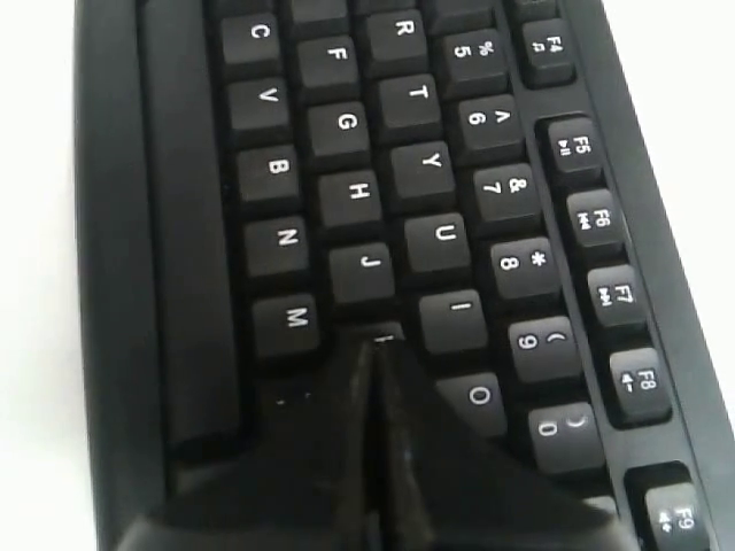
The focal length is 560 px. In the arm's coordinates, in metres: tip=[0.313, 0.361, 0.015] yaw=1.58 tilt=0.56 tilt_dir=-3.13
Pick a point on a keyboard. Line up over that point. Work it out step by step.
Keyboard: at (422, 172)
Going straight down, the gripper lands at: (372, 410)
Error right in the image ≈ 0.012 m
Error up in the image ≈ 0.056 m
Image right, in the arm's axes = (cos(yaw), sin(yaw)) = (cos(1.58), sin(1.58)) = (-0.009, 1.000)
Image up, in the arm's axes = (-sin(yaw), cos(yaw)) = (-1.000, -0.009)
Move = error right · image right + error up · image up = 0.012 · (-0.009, 1.000) + 0.056 · (-1.000, -0.009) = (-0.056, 0.011) m
Target = tip + move = (0.313, 0.361) + (-0.056, 0.011) = (0.257, 0.372) m
Distance to move = √((-0.056)² + 0.011²) = 0.057 m
Lined up to begin with (within 0.02 m)? 0.057 ≥ 0.02, so no
